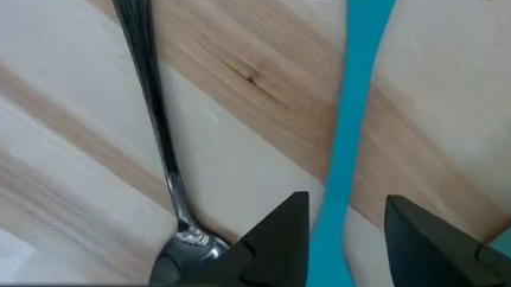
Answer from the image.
Along the gripper's pointing direction, would the metal utensil seen at (x=147, y=83) lie beyond a 0.61 inches advance?
Answer:
Yes.
please estimate depth for the teal utensil seen at (x=349, y=131)
A rough figure will do.
Answer:
5 inches.
Is the metal utensil seen at (x=147, y=83) leftward or rightward of the gripper?
Answer:
Left.
Is the gripper lined up with the teal utensil seen at (x=349, y=131) to within 1 inch?
Answer:
Yes.
In the gripper's camera frame: up or down to point at the metal utensil seen at (x=147, y=83)?
Answer:
Up.
